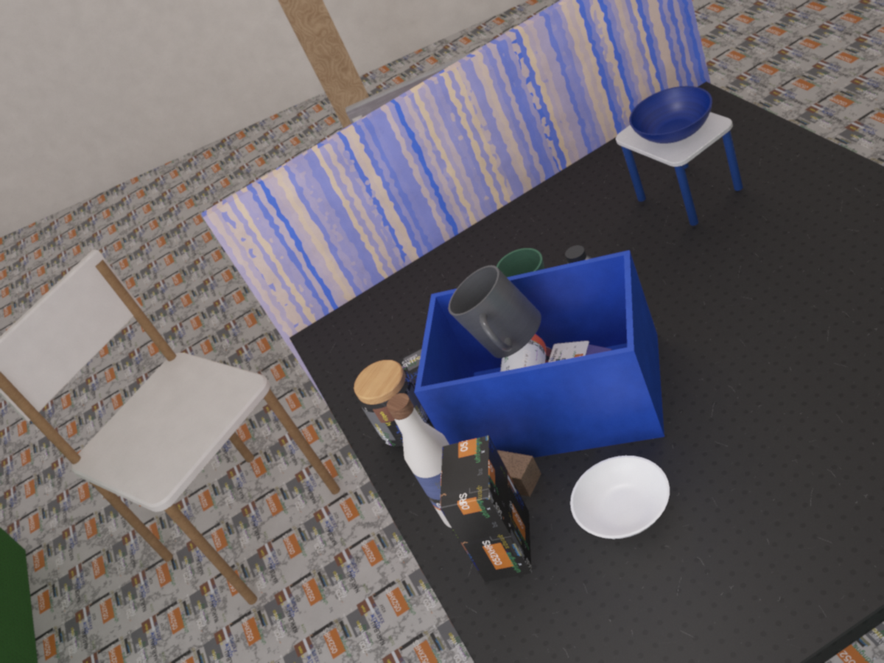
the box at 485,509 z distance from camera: 3.9 ft.
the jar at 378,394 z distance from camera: 4.8 ft.
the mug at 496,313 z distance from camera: 4.5 ft.
